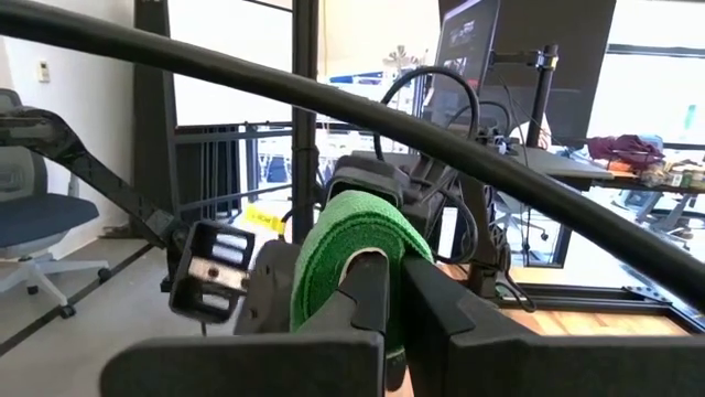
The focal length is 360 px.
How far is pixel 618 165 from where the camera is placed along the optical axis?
2.026 metres

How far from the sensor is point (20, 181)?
6.217 ft

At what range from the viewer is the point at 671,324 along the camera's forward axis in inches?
26.40

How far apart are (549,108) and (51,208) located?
370.3 centimetres

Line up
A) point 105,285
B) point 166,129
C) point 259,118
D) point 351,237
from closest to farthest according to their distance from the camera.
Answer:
point 351,237, point 105,285, point 166,129, point 259,118

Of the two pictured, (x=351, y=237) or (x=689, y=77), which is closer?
(x=351, y=237)

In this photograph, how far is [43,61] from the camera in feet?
6.640

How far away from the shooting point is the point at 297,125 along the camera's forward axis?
1.984 feet

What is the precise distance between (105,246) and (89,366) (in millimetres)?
1328

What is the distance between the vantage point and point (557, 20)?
10.044 ft

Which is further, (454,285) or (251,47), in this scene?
(251,47)

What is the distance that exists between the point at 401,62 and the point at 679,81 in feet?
8.111

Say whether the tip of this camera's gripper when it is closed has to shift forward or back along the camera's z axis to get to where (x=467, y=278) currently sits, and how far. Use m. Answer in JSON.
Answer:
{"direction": "forward", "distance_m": 0.619}

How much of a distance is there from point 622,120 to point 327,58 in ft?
9.107

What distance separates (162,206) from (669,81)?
435.4cm

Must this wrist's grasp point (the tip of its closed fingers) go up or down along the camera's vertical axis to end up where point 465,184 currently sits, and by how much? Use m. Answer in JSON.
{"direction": "up", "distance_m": 0.042}

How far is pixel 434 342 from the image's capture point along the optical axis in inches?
2.57

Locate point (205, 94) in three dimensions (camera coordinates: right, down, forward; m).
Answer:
(-1.069, -0.735, 2.471)

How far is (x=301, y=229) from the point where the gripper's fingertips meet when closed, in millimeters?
559

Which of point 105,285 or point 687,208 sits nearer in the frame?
point 105,285

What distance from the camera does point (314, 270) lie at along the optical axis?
108 millimetres

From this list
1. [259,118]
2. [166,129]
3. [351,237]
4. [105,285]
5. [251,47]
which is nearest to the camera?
[351,237]

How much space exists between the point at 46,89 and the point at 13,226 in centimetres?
89.3

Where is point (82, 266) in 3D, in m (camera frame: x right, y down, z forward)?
(-1.643, 0.395, 2.090)

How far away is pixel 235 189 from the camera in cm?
306.1

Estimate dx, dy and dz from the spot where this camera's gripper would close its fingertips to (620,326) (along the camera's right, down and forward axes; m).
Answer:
(0.476, 0.218, 0.546)

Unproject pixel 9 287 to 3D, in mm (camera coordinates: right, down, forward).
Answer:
(-1756, 439, 1773)
